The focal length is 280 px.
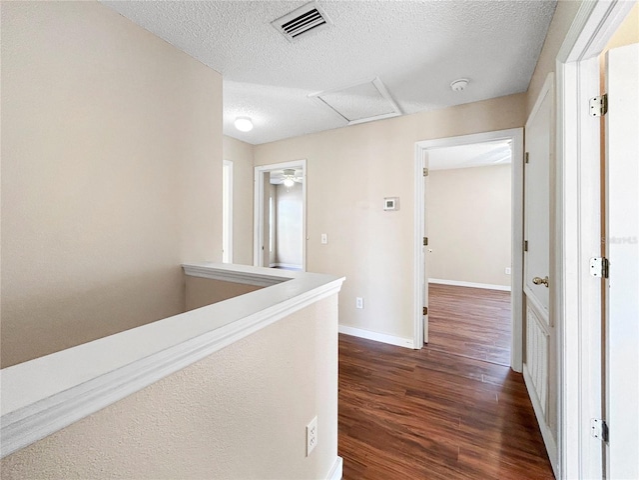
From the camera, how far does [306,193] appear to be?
11.1 ft

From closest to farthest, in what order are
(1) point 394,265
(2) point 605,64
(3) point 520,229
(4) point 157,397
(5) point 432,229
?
(4) point 157,397, (2) point 605,64, (3) point 520,229, (1) point 394,265, (5) point 432,229

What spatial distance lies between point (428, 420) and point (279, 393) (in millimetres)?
1271

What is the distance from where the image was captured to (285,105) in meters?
2.59

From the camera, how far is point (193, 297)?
1833 millimetres

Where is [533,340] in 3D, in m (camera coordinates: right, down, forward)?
(1.47, 0.69, 1.92)

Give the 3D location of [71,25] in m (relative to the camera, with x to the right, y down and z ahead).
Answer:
(-1.19, -1.02, 1.34)

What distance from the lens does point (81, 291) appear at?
138 cm

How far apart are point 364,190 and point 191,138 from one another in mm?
1782

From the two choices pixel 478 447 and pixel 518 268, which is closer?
pixel 478 447

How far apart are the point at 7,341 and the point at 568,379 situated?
243 cm

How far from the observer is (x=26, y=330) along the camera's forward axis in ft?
3.99

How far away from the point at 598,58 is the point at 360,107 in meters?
1.71

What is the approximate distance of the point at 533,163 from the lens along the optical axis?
1910mm

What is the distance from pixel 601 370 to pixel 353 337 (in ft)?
6.93

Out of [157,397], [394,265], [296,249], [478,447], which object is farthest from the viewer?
[296,249]

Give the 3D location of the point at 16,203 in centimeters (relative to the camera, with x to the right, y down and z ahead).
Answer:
(-128, -15, 118)

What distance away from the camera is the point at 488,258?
528 cm

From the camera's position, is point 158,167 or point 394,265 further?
point 394,265

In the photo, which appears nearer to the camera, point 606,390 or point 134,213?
point 606,390

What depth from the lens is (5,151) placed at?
114 centimetres

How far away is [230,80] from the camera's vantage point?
7.10ft

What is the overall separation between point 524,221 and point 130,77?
2.89 m
